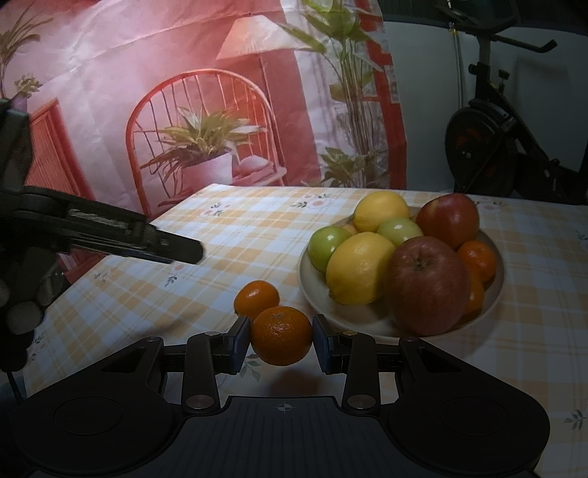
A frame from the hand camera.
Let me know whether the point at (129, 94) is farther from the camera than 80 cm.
no
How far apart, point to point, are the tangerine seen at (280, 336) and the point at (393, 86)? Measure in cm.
approximately 99.3 cm
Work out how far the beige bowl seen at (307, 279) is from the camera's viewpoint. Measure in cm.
approximately 24.7 cm
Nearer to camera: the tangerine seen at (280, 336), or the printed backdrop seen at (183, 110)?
the tangerine
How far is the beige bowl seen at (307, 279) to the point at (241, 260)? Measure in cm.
approximately 11.6 cm
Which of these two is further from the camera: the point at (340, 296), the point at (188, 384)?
the point at (340, 296)
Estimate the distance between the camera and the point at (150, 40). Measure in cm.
approximately 46.1 cm
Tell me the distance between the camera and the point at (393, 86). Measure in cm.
approximately 77.1 cm
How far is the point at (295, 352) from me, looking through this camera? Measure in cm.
approximately 12.5 cm
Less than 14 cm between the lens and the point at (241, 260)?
no
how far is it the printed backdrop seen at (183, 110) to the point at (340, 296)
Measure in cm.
approximately 63.0 cm
